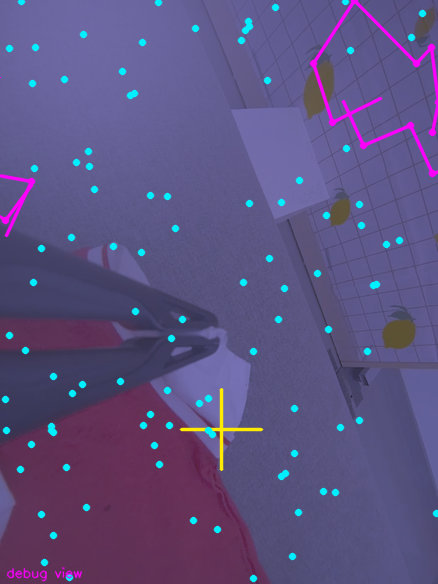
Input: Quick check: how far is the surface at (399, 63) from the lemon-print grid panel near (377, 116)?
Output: Taking depth into account, the surface at (399, 63) and the lemon-print grid panel near (377, 116) are 0.086 m apart.
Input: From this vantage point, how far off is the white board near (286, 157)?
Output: The white board near (286, 157) is at a depth of 0.665 m.
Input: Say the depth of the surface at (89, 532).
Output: From the lens, the surface at (89, 532) is about 0.155 m away.
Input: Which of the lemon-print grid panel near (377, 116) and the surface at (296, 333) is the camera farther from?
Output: Between the lemon-print grid panel near (377, 116) and the surface at (296, 333), the more distant from the lens is the lemon-print grid panel near (377, 116).
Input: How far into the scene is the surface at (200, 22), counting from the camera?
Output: The surface at (200, 22) sits 0.790 m from the camera.
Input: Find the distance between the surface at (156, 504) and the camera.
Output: The range from the camera to the surface at (156, 504) is 0.177 m.
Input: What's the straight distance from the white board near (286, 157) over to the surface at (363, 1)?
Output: Between the white board near (286, 157) and the surface at (363, 1), the distance is 0.285 m.
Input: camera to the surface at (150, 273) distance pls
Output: The range from the camera to the surface at (150, 273) is 0.206 m.
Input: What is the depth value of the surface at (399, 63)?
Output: The surface at (399, 63) appears at a camera distance of 0.535 m.
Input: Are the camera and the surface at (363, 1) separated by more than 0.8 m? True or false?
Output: false
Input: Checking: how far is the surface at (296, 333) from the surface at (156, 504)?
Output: As the crow flies, the surface at (296, 333) to the surface at (156, 504) is 0.189 m.
